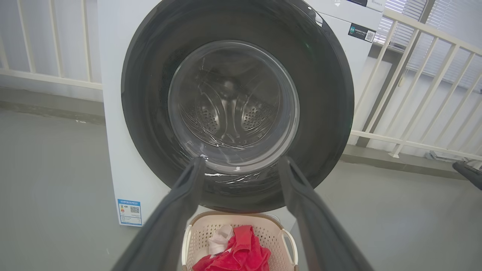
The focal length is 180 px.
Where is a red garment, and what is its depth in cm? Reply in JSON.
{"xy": [246, 258], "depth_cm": 44.8}
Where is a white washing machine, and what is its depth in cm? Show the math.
Location: (231, 72)
Opposite edges: (105, 114), (352, 114)
Apparent size = 352 - 105 = 247 px
Real size ≈ 56.0 cm
Distance = focal length × real size / apparent size = 180 × 56.0 / 247 = 40.8 cm
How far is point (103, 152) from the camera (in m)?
0.98
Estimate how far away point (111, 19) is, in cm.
36.0
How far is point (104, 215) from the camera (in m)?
0.65
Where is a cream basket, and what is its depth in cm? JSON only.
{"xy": [268, 230], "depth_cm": 60.8}
